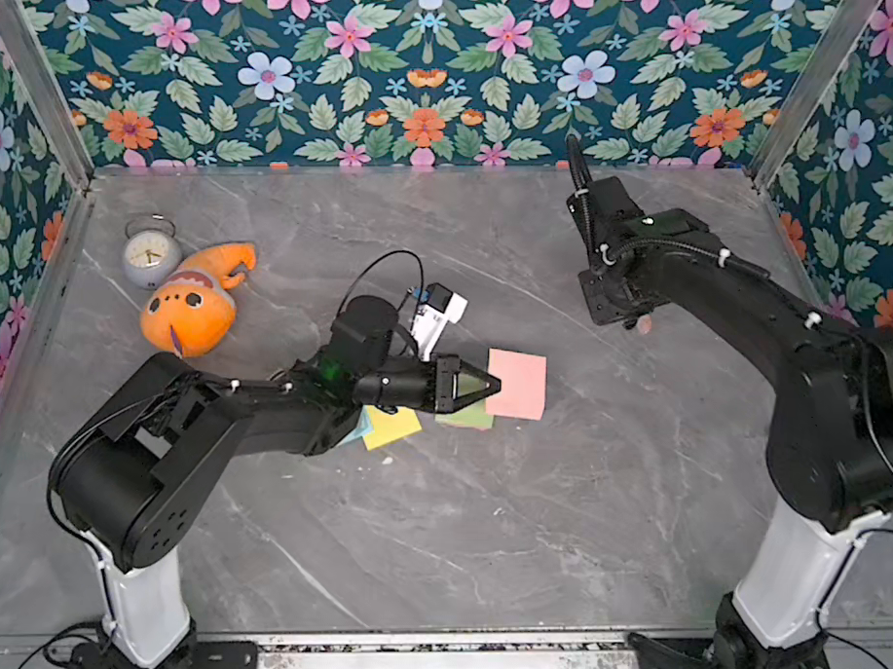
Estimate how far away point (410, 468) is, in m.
0.903
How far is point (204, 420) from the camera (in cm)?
51.0
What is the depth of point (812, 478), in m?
0.505
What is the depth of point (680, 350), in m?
1.007
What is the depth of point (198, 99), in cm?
115.0
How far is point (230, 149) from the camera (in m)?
1.232
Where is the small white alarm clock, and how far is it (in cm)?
(151, 248), 106.9 cm
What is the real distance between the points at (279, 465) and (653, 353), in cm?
53.7
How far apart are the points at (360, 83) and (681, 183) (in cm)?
57.5
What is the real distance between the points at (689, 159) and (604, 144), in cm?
16.3
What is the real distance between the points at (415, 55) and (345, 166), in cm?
25.5
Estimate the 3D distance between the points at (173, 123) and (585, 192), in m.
0.717
